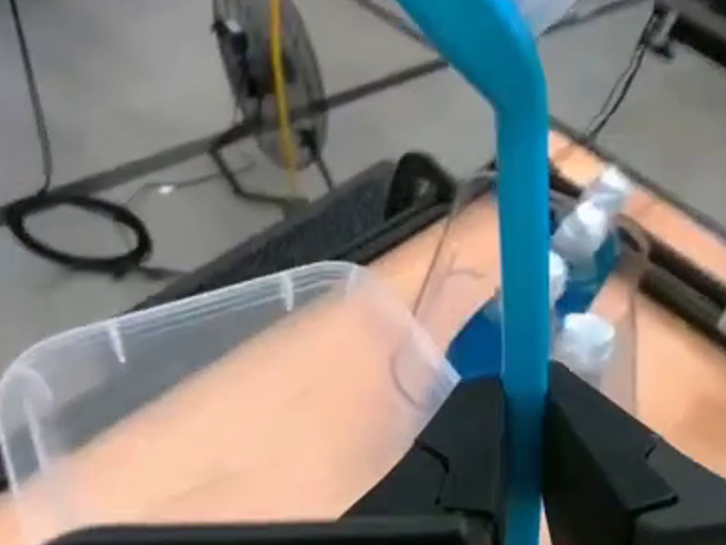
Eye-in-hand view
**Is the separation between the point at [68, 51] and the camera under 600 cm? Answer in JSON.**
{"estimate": true}

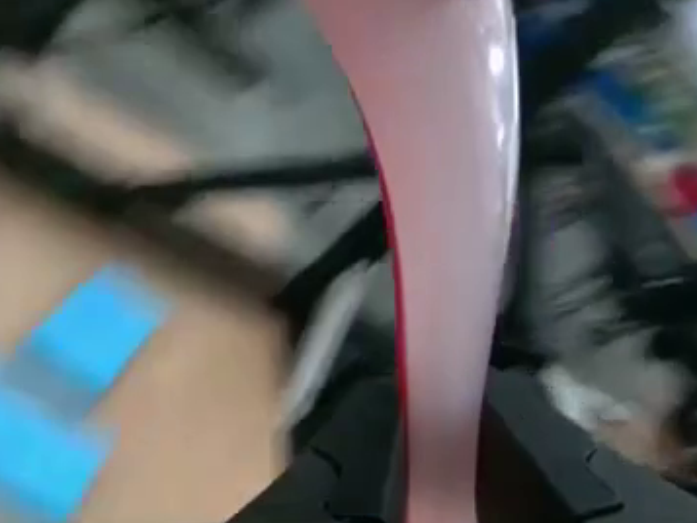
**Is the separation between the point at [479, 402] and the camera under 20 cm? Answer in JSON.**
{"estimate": true}

